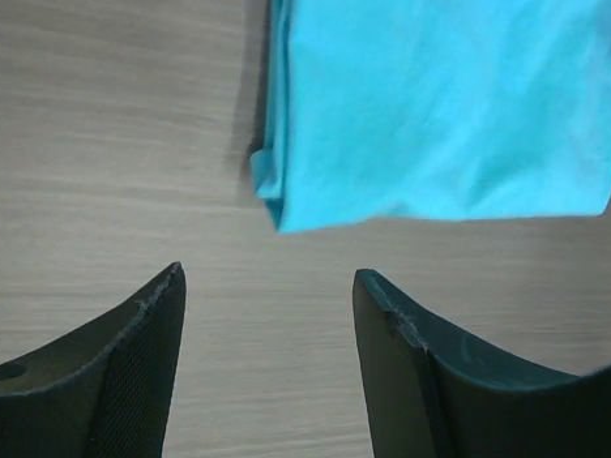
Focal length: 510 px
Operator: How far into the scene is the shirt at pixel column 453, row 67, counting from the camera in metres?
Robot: 0.310
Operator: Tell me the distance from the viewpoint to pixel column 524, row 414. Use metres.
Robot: 0.051
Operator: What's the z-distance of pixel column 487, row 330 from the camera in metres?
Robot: 0.448
